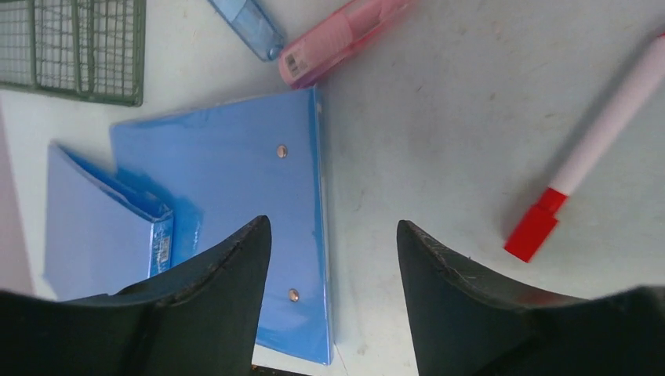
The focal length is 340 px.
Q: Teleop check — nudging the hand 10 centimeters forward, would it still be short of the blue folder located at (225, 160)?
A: no
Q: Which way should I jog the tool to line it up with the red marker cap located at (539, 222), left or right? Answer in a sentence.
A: To reach the red marker cap located at (539, 222), the hand has to go right.
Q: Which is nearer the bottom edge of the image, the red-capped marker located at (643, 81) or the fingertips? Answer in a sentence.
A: The fingertips are nearer the bottom of the image than the red-capped marker located at (643, 81).
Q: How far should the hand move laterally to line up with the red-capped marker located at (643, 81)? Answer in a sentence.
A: The left-right offset of the red-capped marker located at (643, 81) with respect to the end effector is 12.1 centimeters to the right.
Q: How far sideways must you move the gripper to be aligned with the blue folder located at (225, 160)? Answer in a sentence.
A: The TCP must translate sideways to align with the blue folder located at (225, 160), by 7.2 centimeters to the left.
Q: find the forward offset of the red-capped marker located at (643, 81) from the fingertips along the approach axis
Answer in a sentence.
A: Depth-wise, along the approach, the red-capped marker located at (643, 81) lies in front of the fingers by 3.2 centimeters.
